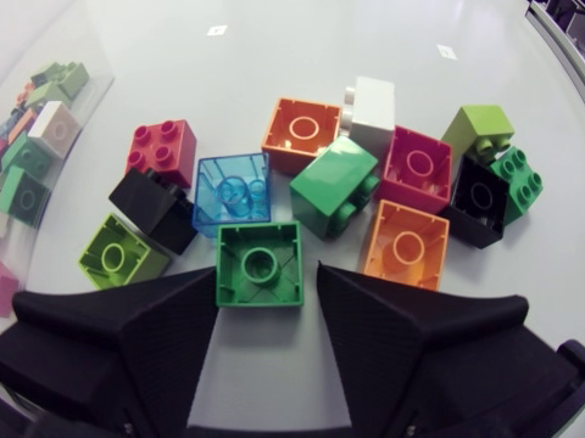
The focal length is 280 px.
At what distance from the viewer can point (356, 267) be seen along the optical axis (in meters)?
0.12

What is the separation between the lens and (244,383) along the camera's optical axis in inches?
4.06

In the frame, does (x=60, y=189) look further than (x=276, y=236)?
Yes

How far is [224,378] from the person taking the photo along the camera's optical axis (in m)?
0.10

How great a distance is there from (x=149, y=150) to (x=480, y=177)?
0.17 metres

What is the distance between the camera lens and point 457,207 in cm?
11.2

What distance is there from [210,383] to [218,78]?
18.0 cm

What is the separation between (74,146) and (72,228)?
0.07m

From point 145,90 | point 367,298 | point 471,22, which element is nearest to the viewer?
point 367,298

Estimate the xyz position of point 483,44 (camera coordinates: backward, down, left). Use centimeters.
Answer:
(-18.0, -16.3, -19.2)

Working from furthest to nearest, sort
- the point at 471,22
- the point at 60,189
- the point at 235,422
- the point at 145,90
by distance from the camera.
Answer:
the point at 471,22 > the point at 145,90 > the point at 60,189 > the point at 235,422

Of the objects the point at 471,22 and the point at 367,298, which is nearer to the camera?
the point at 367,298

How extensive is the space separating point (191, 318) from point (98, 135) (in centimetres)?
16.2

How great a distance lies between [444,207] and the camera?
107 mm

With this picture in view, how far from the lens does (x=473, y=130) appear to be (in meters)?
0.11

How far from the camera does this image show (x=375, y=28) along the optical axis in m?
0.18

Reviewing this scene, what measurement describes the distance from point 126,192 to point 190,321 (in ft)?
0.22

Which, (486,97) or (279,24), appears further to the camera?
(279,24)

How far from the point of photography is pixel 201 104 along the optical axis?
0.16 m

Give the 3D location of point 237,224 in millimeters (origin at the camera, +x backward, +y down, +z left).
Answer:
(-103, 2, 21)

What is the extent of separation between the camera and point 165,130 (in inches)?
4.96

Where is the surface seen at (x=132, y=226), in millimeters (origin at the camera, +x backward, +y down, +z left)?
(-129, 5, 85)

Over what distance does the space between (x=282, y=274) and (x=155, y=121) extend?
5.03 inches
